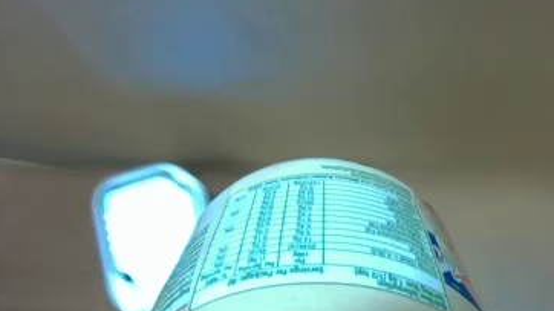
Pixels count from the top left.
In camera coordinates, the green-lidded jar at <314, 271> has a depth of 7 centimeters.
Between the spot at pixel <418, 238> and the spot at pixel <57, 229>, the one lying at greater depth is the spot at pixel <57, 229>.
The camera's distance to the spot at pixel <208, 262> comes out to 8 centimeters.
The scene depth at the spot at pixel <166, 138> is 52 centimeters.
Along the camera's viewing axis, the spot at pixel <417, 180> is 46 centimeters out.
The direct distance between the spot at pixel <418, 238> and the spot at pixel <166, 138> works out to 45 centimeters.
The estimated depth of the spot at pixel <60, 157> from the camera is 61 centimeters.
